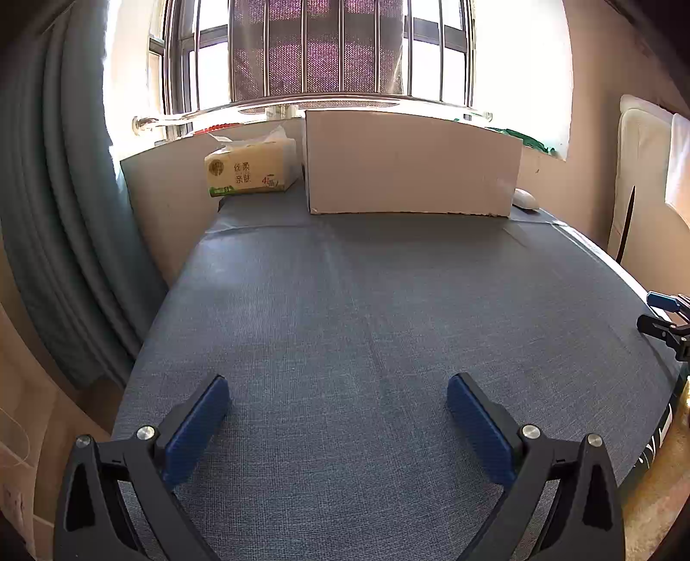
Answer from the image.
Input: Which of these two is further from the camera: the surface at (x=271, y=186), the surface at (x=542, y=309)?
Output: The surface at (x=271, y=186)
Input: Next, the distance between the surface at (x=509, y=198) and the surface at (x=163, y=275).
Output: 726 mm
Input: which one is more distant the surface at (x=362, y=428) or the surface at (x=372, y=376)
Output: The surface at (x=372, y=376)
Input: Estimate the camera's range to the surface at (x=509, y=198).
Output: 298 mm
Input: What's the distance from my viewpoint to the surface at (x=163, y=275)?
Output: 552 mm
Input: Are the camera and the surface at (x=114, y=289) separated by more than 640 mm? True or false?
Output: False
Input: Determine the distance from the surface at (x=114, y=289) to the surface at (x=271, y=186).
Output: 381 mm
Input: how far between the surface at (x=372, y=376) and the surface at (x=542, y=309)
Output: 148 mm
